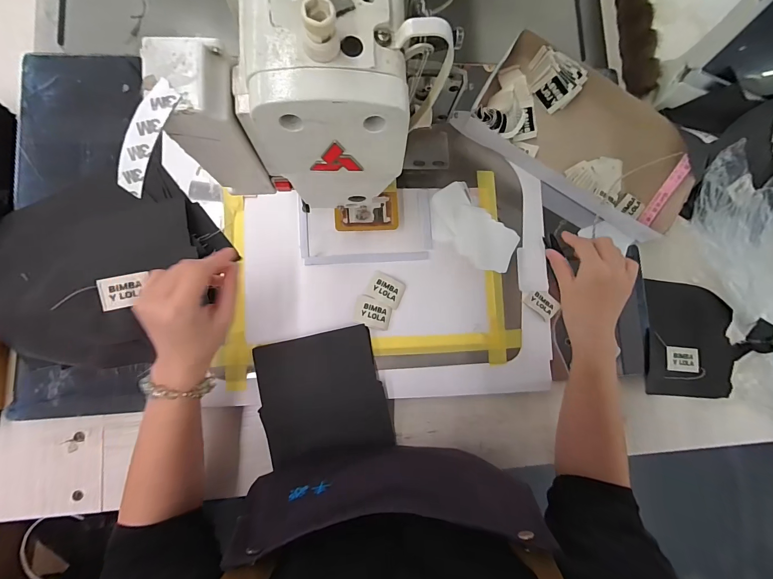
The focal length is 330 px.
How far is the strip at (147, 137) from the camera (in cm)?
19.0
